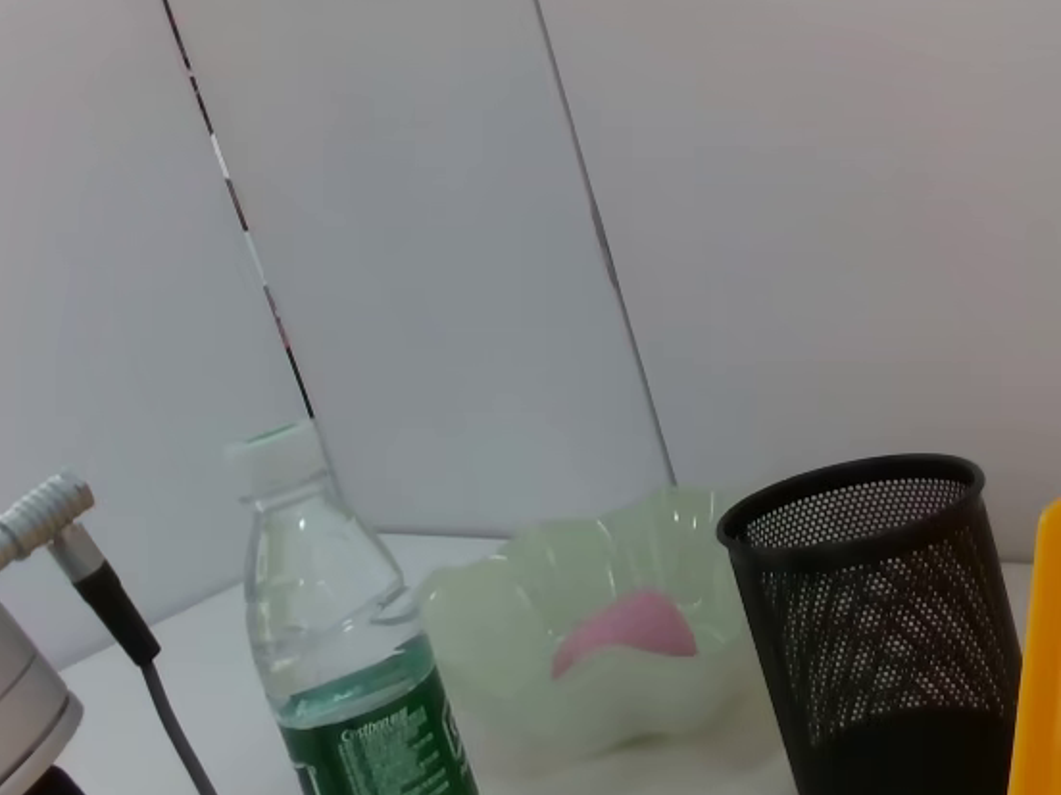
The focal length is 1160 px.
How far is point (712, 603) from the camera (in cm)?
57.1
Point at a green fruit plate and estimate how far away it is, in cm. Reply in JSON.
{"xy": [494, 630], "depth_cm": 58.7}
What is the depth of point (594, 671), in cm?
43.7
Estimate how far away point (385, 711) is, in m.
0.390
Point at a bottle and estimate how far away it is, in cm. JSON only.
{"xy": [360, 726], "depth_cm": 38.8}
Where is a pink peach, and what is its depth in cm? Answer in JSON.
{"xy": [623, 626], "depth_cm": 48.8}
